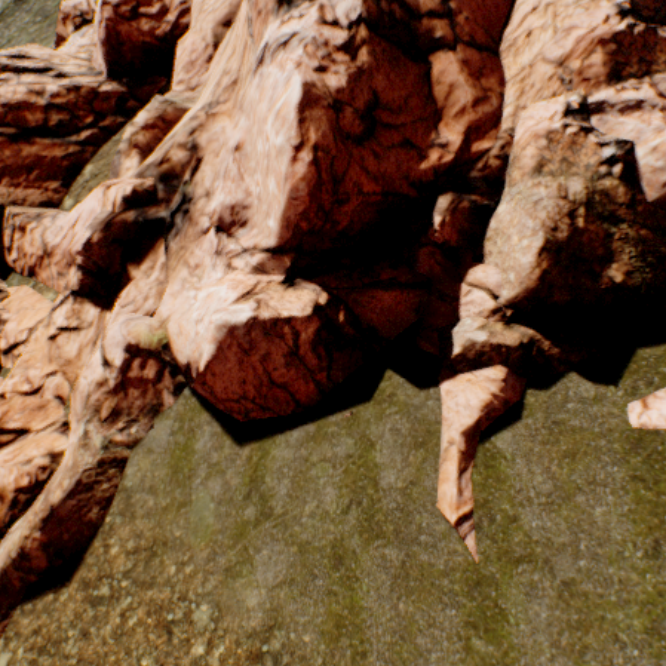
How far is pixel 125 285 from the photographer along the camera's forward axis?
1947cm

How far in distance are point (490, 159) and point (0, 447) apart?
19.6 m

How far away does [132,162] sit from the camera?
2148 cm

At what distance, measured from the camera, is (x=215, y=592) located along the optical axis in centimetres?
1266

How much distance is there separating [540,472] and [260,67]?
14.1 m

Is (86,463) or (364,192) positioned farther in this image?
(86,463)

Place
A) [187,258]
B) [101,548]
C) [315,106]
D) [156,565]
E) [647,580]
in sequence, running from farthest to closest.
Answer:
[187,258] → [101,548] → [156,565] → [315,106] → [647,580]

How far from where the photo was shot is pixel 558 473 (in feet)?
32.6

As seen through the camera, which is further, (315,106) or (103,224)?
(103,224)

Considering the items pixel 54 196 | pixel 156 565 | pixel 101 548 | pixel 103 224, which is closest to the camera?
pixel 156 565

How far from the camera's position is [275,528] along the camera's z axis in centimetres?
1254

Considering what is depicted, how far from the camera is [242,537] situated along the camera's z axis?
12.9 meters

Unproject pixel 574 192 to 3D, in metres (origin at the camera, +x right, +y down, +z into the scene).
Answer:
(5.40, -3.17, 10.30)

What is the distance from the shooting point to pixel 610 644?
8628mm

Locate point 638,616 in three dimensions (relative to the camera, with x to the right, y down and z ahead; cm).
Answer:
(536, 492, 859)

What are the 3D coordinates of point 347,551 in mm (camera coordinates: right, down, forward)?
(358, 5008, 11394)

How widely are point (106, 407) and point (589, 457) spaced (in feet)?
48.3

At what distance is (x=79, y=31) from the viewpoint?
37.6m

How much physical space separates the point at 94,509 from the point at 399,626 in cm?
1040

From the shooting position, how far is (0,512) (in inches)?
681

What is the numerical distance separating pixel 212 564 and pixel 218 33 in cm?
2591

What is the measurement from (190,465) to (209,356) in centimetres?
356

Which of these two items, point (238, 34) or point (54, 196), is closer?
point (238, 34)
